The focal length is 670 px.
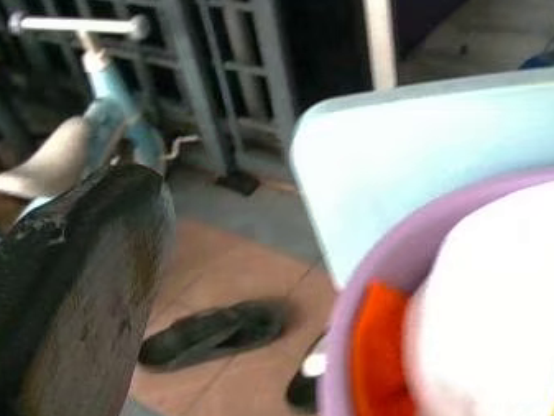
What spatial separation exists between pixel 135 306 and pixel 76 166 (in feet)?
4.119

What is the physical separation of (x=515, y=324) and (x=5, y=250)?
0.367 metres

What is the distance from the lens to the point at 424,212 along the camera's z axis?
47.3 cm

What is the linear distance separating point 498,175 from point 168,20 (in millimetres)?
984

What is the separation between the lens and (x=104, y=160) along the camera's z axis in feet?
4.514

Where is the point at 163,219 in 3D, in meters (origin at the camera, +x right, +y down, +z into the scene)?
(-0.017, 0.001, 0.103)

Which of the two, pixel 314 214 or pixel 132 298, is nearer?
pixel 132 298

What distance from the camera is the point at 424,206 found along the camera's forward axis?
0.476 metres

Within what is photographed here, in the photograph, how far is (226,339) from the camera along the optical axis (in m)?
1.160

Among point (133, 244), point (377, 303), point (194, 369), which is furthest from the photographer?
point (194, 369)

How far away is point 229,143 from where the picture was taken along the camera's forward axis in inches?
59.13

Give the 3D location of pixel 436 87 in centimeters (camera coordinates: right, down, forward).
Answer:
(12.0, -9.1, 49.4)

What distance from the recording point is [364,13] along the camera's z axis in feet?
4.152

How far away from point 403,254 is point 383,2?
878 millimetres

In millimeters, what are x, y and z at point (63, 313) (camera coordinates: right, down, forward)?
(-21, 10, 69)

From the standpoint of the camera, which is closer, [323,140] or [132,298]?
[132,298]

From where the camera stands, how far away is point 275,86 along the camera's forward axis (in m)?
1.307

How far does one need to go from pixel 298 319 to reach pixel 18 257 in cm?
114.0

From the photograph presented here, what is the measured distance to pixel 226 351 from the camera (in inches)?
45.82

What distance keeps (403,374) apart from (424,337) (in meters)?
0.026

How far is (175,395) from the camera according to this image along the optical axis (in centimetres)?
113.6

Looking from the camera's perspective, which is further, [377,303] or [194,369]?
[194,369]

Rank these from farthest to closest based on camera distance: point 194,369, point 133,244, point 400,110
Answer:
point 194,369, point 400,110, point 133,244
